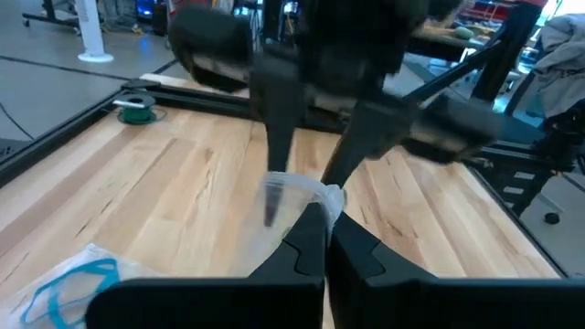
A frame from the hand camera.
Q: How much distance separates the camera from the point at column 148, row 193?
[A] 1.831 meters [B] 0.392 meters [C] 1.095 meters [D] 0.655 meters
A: [B]
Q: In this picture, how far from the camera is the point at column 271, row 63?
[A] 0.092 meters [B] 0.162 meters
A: [B]
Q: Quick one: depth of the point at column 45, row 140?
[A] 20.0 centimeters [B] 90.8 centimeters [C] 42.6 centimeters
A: [C]
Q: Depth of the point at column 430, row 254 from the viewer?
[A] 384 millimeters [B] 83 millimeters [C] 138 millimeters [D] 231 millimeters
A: [A]
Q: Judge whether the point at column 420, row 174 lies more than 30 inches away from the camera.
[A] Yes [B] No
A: [B]
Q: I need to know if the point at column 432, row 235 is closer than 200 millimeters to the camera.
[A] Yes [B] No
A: [B]
